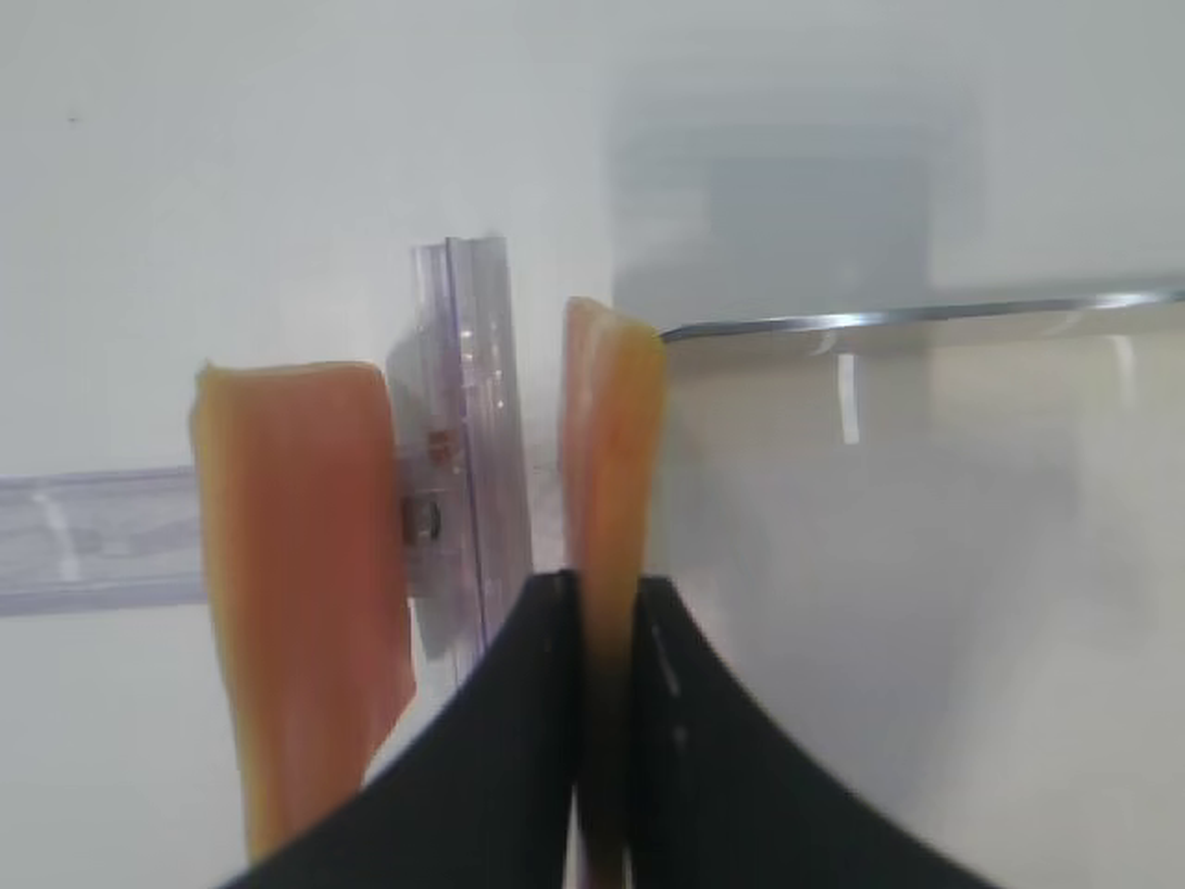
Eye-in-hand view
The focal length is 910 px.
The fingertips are 10.3 centimeters off the work surface.
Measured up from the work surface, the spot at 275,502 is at 8.4 centimeters.
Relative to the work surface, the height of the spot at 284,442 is 7.8 centimeters.
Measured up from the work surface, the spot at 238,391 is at 8.9 centimeters.
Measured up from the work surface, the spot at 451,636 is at 0.0 centimeters.
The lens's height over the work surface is 21.7 centimeters.
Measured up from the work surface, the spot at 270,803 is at 9.7 centimeters.
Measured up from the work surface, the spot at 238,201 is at 0.0 centimeters.
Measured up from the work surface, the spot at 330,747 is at 7.8 centimeters.
